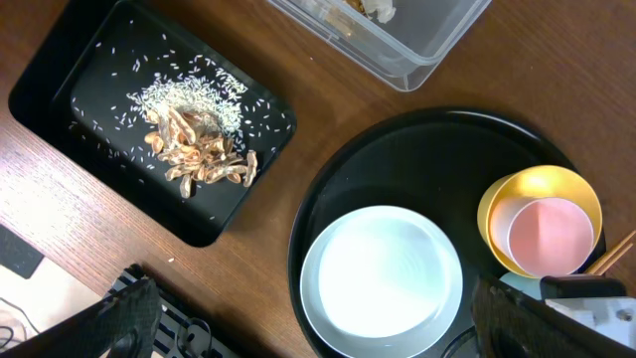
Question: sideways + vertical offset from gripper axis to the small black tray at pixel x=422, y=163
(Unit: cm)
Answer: 12.2 cm to the right; 7.8 cm down

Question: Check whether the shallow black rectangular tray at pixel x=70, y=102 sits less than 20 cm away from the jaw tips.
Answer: no

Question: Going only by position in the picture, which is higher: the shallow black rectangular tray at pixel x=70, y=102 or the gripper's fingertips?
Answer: the shallow black rectangular tray at pixel x=70, y=102

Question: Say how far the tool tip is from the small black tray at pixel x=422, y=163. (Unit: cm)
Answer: about 31.7 cm

